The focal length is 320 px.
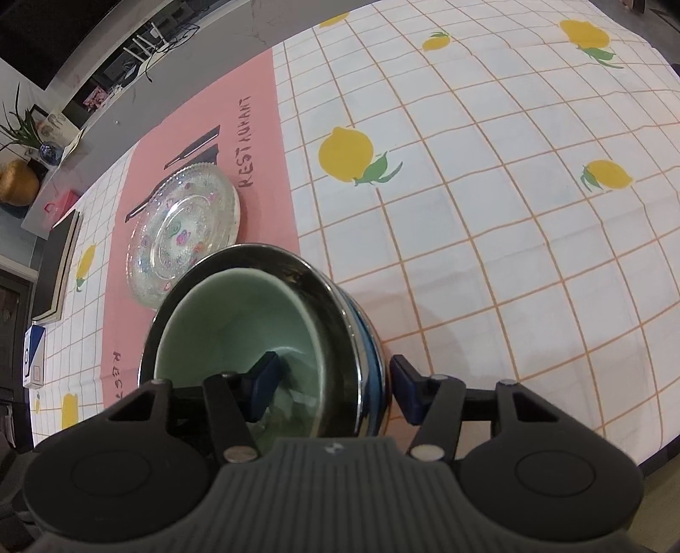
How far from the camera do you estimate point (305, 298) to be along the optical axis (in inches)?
4.56

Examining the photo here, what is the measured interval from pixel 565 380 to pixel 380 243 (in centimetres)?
15.6

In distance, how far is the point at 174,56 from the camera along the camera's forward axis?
3.286 ft

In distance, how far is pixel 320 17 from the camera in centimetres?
101.2

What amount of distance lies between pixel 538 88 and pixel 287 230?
0.887 ft

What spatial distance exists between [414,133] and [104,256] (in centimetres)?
43.7

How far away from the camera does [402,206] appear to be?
224mm

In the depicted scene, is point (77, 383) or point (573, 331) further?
point (77, 383)

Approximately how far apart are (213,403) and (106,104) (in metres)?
1.872

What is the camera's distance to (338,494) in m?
0.045

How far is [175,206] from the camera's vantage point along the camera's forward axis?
303 millimetres

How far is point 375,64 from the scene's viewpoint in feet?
0.936

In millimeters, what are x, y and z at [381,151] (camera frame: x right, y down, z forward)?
(39, -113, 246)

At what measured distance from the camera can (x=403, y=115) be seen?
249mm

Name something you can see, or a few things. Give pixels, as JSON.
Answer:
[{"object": "blue-white box", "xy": [34, 354]}, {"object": "gold vase", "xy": [17, 183]}]

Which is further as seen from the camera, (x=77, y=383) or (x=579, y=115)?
(x=77, y=383)

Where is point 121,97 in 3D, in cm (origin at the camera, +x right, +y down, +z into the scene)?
(-103.1, -91.5, 107.4)

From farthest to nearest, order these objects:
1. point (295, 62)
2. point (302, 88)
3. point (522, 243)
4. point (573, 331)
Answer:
point (295, 62) > point (302, 88) > point (522, 243) > point (573, 331)
